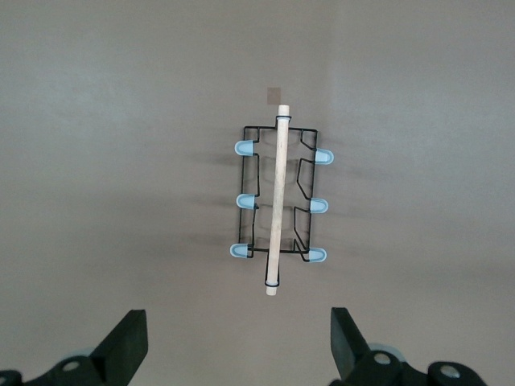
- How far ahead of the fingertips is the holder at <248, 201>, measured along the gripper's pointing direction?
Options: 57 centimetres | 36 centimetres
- 36 centimetres
